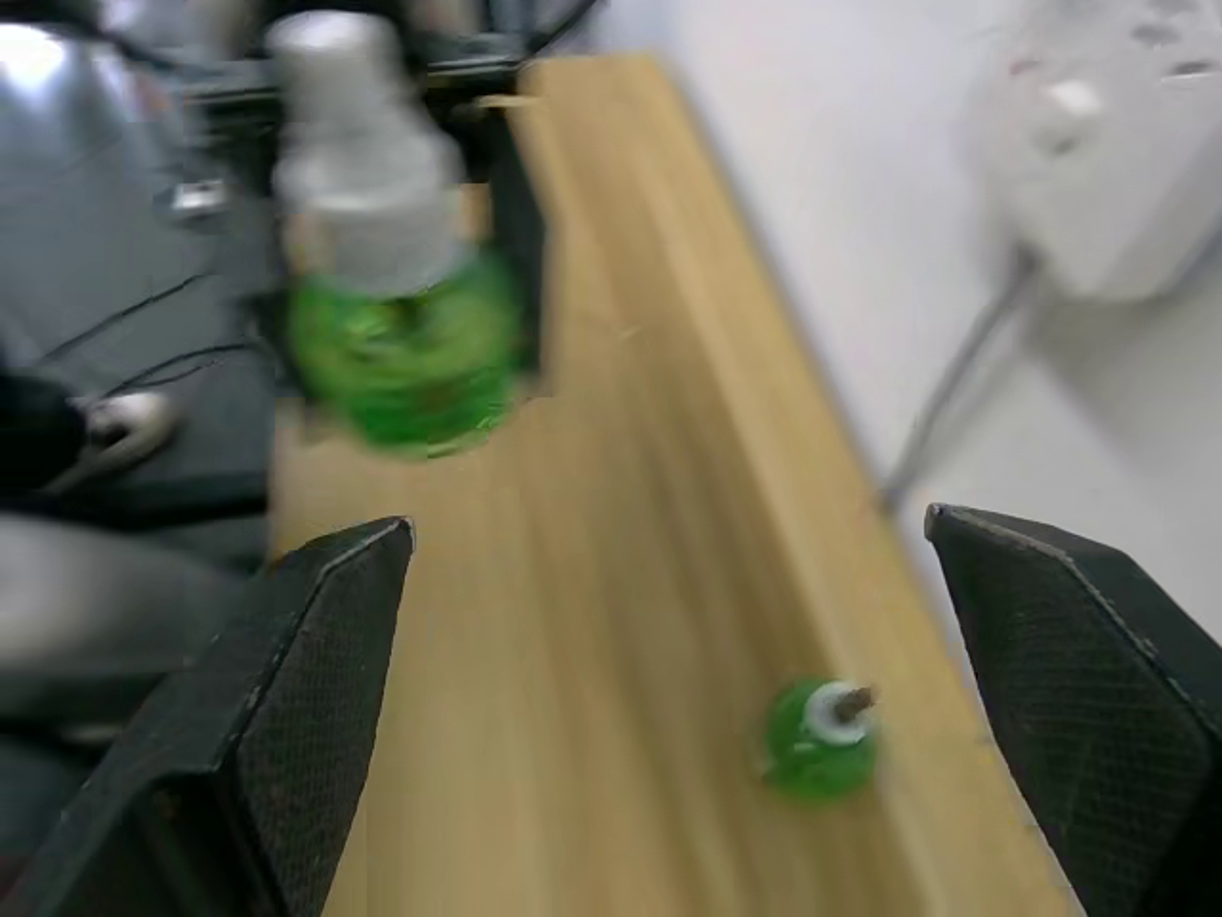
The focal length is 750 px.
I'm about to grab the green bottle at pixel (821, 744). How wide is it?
4.3 cm.
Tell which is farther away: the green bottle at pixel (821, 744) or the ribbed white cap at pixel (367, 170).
The green bottle.
